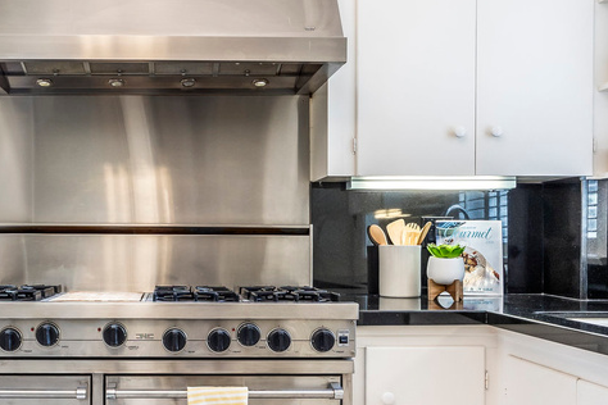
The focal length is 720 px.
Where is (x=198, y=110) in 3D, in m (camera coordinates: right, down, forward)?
(-0.40, -0.34, 2.69)

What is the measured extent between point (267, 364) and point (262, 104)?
1.05m

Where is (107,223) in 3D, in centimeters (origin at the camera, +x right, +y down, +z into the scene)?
(-73, 8, 257)

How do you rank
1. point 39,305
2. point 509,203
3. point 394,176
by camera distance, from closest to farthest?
point 39,305
point 394,176
point 509,203

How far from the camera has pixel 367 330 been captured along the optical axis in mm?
2208

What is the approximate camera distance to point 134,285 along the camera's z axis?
2.57 m

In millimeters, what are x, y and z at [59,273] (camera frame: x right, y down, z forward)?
(-897, 260, 2519)

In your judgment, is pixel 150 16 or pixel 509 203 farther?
pixel 509 203

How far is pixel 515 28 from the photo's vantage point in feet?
8.65

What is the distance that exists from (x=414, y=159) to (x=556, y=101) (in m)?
0.52

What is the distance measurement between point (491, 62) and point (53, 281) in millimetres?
1709

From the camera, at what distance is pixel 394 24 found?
2.55 metres

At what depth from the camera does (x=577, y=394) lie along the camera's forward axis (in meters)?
1.88

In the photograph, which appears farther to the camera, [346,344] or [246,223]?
[246,223]

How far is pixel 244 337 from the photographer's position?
6.85ft

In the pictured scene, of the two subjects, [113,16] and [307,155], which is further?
[307,155]

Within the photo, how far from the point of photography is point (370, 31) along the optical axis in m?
2.53

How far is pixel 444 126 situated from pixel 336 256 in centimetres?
63

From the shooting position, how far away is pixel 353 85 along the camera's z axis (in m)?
2.52

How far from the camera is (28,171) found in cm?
255

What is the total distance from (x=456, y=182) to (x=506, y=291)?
0.52m

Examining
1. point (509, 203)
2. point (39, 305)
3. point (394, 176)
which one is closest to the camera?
point (39, 305)

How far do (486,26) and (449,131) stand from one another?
0.38 m
